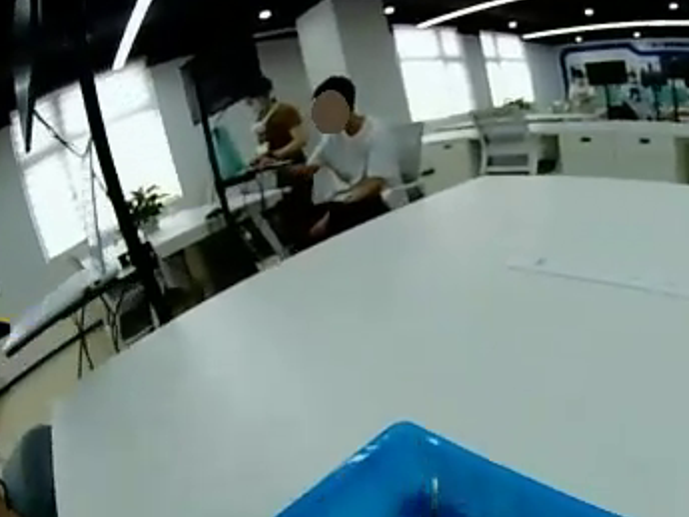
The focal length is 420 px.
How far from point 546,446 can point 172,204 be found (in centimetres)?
453.0

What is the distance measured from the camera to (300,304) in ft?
1.870

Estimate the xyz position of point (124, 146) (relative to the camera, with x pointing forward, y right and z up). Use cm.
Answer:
(385.4, -229.4, 121.8)

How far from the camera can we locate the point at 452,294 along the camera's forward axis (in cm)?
46.9

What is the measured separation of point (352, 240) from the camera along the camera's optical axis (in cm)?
80.6

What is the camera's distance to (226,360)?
1.554ft

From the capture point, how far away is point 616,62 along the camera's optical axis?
387.2 cm

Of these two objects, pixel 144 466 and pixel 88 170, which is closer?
pixel 144 466

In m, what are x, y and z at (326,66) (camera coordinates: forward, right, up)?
(3.825, -0.247, 1.867)

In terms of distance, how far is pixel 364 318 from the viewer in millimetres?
473

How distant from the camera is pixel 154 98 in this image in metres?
3.967

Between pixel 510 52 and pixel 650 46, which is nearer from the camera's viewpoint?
pixel 650 46

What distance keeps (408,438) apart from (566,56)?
7.610 metres

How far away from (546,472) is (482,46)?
22.537 feet

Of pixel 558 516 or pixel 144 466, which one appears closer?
pixel 558 516

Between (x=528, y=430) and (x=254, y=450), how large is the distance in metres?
0.208

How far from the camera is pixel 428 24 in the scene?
5199 millimetres

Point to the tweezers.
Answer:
[434, 502]
